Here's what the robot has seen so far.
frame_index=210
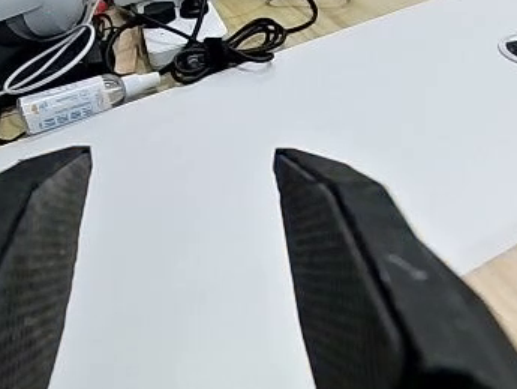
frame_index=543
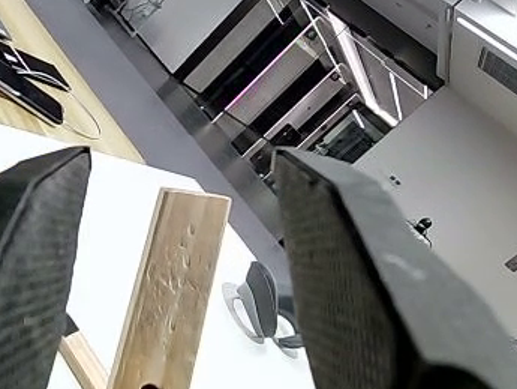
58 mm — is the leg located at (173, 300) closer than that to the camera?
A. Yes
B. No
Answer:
B.
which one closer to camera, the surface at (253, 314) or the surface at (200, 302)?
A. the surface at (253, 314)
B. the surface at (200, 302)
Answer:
B.
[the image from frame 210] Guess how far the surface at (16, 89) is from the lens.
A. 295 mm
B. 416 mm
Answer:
B.
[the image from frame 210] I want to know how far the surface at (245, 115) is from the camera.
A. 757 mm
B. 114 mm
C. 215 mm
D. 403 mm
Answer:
D.
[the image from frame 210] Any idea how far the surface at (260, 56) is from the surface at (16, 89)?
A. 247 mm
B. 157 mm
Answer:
A.
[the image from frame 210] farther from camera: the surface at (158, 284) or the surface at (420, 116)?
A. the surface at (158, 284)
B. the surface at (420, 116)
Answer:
B.
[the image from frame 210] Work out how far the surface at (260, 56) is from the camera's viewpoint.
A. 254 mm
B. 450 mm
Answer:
B.
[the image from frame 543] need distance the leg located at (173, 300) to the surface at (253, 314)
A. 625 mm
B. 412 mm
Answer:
A.
